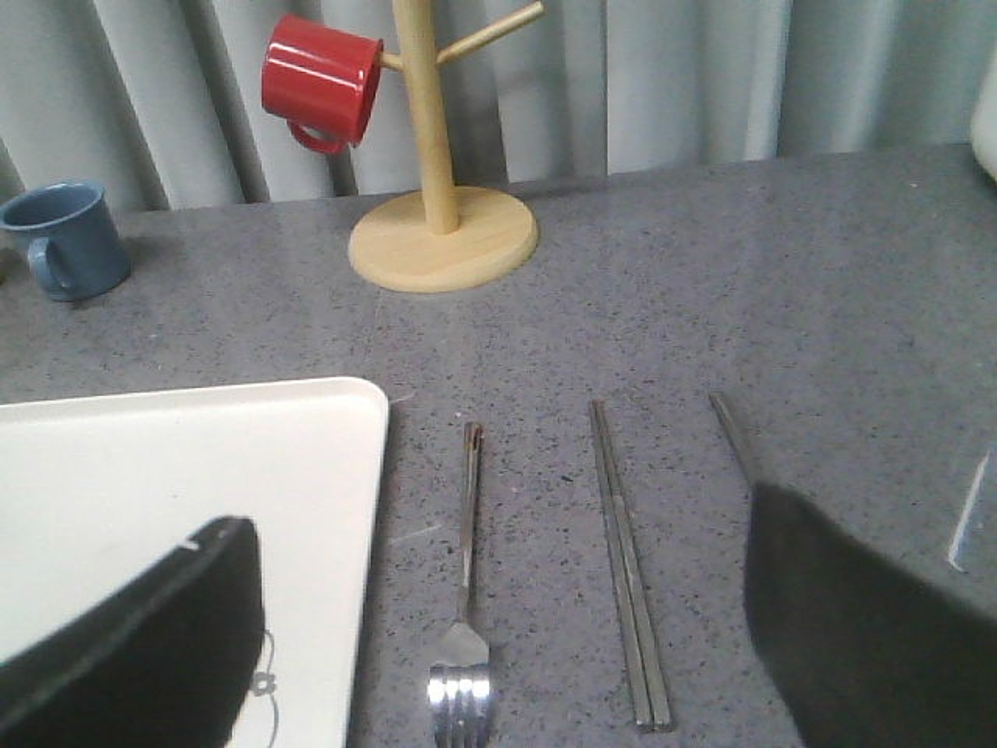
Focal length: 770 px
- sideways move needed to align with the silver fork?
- left by 18 millimeters
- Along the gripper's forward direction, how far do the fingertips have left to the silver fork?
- 148 millimeters
